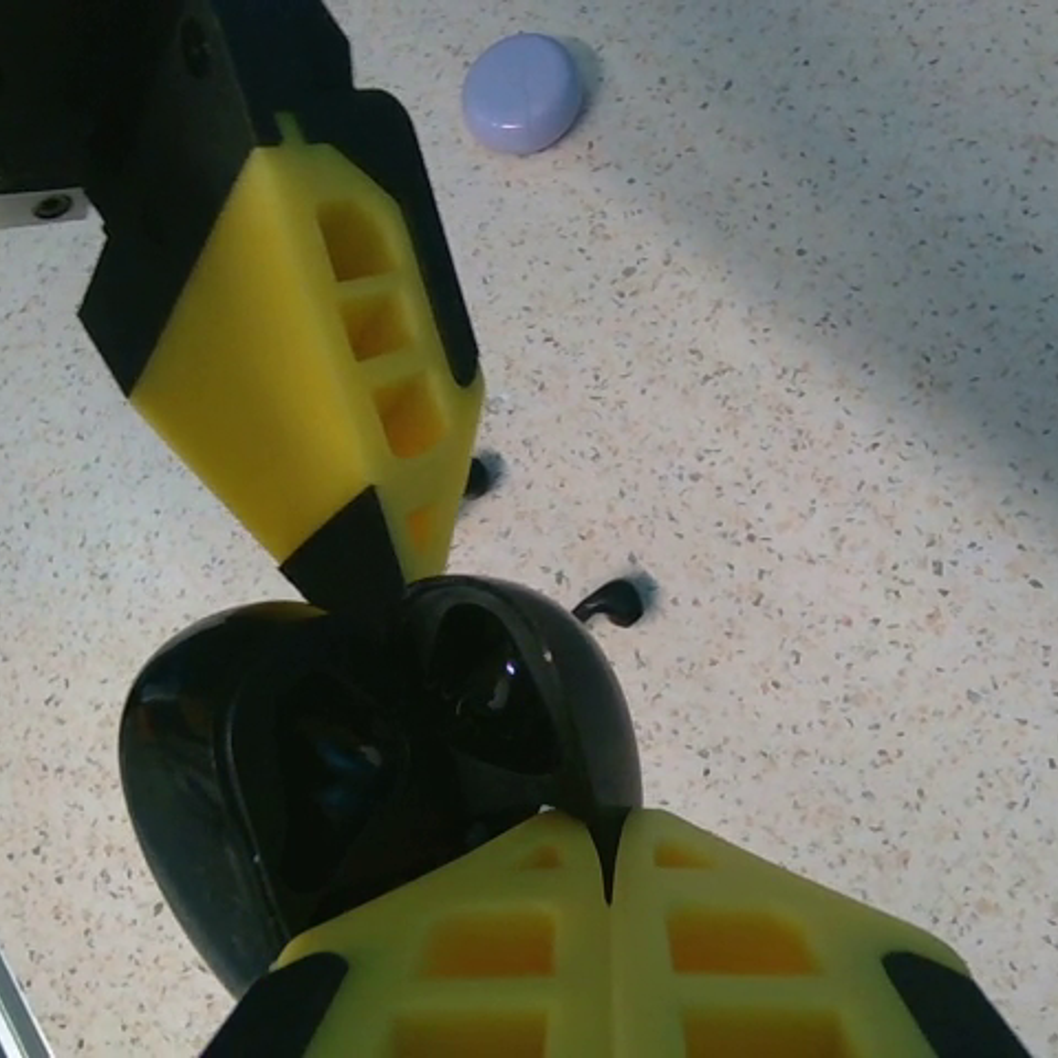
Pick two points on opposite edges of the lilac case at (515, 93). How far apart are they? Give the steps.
Physical span ≈ 4.7 cm
Endpoints: (466, 93), (583, 93)
Span in the image = 583 - 466 = 117 px
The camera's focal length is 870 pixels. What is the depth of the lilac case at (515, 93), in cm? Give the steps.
Depth = focal length * physical span / span in the image = 870 * 4.7 / 117 = 34.9 cm
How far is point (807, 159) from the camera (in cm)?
31.4
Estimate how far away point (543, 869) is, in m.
0.076
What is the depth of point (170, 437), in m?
0.133
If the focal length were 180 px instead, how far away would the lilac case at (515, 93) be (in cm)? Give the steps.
Depth = focal length * physical span / span in the image = 180 * 4.7 / 117 = 7.2 cm
